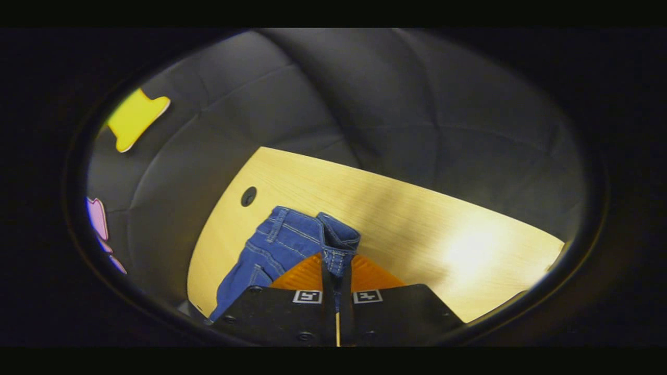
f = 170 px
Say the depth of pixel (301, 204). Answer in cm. The depth is 22.8 centimeters.
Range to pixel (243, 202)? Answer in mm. Approximately 301 millimeters.
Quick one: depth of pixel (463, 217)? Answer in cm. Around 13.2 centimeters.
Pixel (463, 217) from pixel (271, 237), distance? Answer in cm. That's roughly 23.3 centimeters.
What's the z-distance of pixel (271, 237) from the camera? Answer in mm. 206 millimeters or so.
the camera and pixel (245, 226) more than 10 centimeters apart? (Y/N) Y
